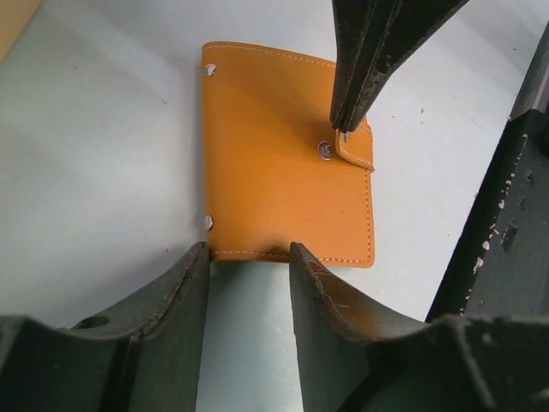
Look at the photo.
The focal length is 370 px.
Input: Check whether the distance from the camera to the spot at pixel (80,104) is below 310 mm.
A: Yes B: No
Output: A
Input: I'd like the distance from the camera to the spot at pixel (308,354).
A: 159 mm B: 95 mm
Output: B
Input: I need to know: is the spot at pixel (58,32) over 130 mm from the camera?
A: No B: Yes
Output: B
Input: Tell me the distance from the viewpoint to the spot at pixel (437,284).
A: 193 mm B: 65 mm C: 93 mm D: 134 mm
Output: A
